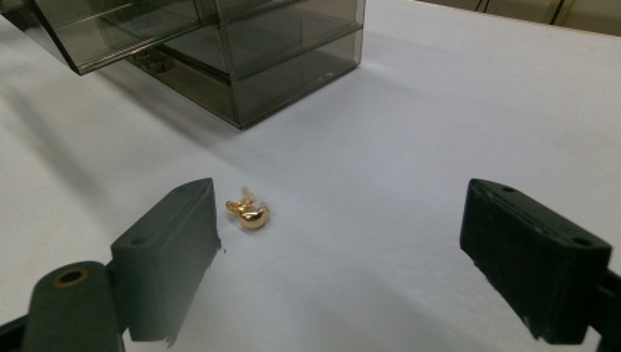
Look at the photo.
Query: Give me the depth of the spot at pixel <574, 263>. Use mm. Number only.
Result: 62
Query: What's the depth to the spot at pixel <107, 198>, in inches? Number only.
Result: 6.9
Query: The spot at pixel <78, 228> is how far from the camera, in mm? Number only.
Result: 161
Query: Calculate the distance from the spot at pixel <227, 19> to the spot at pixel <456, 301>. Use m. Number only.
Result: 0.176
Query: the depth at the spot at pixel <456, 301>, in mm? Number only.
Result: 127
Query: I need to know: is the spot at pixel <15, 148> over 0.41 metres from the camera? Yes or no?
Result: No
